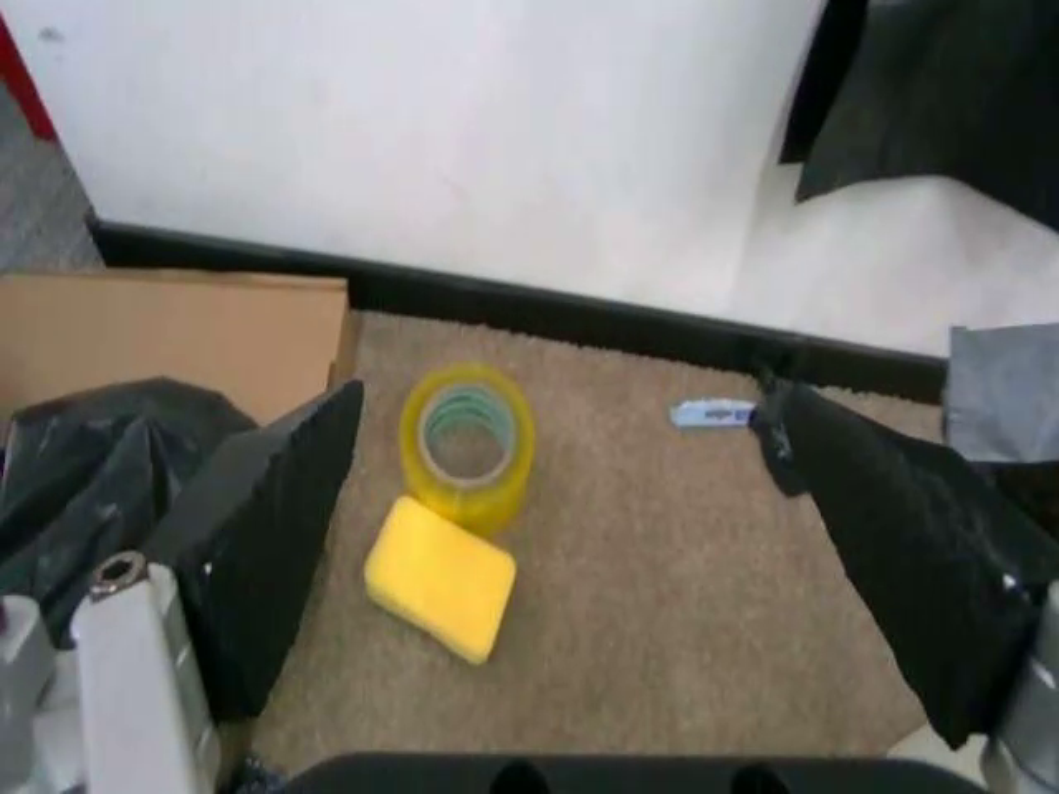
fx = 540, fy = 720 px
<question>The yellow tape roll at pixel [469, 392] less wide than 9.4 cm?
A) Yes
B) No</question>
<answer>B) No</answer>
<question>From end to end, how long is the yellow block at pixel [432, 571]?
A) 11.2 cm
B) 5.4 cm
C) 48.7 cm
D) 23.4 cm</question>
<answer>A) 11.2 cm</answer>
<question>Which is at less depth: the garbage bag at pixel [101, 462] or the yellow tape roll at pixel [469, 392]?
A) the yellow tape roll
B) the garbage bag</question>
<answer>B) the garbage bag</answer>
